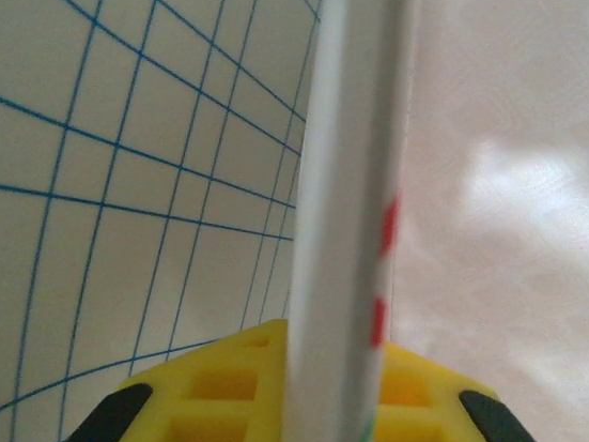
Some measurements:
Q: Taking the surface at column 22, row 425 as the closer one, how much farther is the surface at column 262, row 183 in cm? No need to be exact. Use a full sentence.
A: Along the optical axis, the surface at column 262, row 183 is offset behind the surface at column 22, row 425 by 5 cm.
Q: Which lies at the greater depth: the surface at column 204, row 216 or the surface at column 130, row 113? Use a full sentence.
A: Between the surface at column 204, row 216 and the surface at column 130, row 113, the one lying at greater depth is the surface at column 204, row 216.
Q: Say the depth of the surface at column 47, row 215. In cm, please. No need to be exact. Use a full sentence.
A: From the lens, the surface at column 47, row 215 is about 7 cm away.
